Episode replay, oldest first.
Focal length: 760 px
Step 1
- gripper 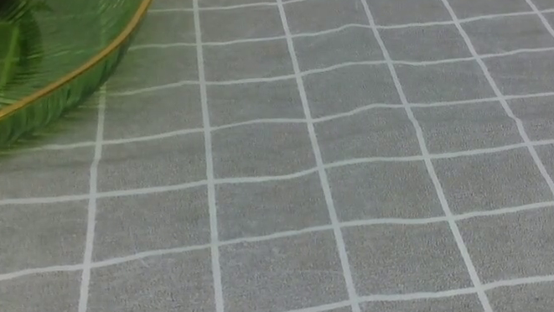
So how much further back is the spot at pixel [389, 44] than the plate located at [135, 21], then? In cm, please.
5.4
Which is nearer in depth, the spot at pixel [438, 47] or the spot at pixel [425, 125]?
spot at pixel [425, 125]
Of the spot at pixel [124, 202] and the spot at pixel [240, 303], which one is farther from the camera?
spot at pixel [124, 202]
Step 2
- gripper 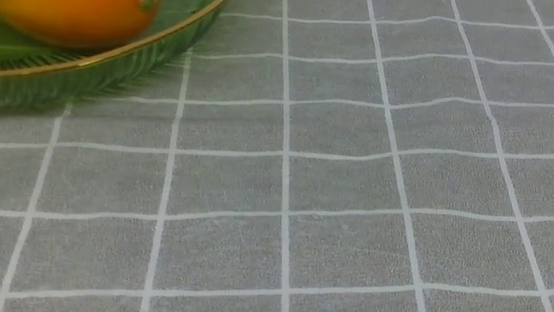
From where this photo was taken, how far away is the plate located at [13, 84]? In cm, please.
31.8
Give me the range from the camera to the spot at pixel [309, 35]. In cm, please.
41.3
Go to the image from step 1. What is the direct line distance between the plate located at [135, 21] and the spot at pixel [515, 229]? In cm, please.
19.4
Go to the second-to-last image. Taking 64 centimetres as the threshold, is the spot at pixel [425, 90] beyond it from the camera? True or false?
false
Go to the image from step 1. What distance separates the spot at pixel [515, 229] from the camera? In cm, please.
30.0
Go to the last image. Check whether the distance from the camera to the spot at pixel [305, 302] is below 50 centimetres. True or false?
true
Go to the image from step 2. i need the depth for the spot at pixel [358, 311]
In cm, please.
26.6
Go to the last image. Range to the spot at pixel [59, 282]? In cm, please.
27.8
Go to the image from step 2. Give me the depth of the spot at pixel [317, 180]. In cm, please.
32.1
